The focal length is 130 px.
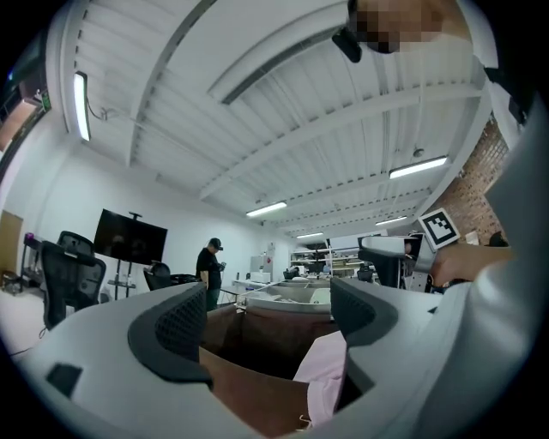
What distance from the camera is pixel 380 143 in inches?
62.35

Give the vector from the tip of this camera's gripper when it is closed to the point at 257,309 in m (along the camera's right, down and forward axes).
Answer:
(-0.060, 0.280, 0.295)

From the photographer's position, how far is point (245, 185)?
2915 millimetres

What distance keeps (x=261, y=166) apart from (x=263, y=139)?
0.62m

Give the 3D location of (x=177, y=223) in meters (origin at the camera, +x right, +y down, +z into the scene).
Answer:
(-2.199, 0.158, 2.627)

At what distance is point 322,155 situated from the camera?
202.0 centimetres

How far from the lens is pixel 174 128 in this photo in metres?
1.43

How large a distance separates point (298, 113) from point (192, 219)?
10.259ft

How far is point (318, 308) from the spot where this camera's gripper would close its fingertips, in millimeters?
372

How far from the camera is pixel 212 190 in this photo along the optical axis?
273.1 centimetres

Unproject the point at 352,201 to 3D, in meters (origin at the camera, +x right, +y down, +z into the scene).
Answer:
(2.391, -0.442, 3.493)

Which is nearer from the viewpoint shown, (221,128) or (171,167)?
(221,128)

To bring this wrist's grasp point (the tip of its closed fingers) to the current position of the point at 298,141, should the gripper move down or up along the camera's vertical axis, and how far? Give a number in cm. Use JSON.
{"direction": "up", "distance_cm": 107.3}

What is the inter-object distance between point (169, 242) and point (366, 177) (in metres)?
4.59

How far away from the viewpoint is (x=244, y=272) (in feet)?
12.84

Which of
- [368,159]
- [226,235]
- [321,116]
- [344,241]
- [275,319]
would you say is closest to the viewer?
[275,319]

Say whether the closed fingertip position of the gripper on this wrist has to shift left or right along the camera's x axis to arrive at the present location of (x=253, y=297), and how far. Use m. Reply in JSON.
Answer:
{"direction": "left", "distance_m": 0.082}

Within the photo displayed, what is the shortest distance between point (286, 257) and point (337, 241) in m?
2.38

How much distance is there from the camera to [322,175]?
2.50 meters

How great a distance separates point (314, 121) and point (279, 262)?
5012 mm

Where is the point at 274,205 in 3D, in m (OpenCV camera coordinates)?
(0.042, -0.259, 2.924)

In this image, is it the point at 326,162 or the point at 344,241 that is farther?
the point at 344,241

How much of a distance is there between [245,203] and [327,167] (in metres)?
2.39

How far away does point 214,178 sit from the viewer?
2.65m

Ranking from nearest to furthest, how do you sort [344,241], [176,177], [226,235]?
[176,177] < [226,235] < [344,241]

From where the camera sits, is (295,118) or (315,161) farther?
(315,161)

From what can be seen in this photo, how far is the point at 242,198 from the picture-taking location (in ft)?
11.32
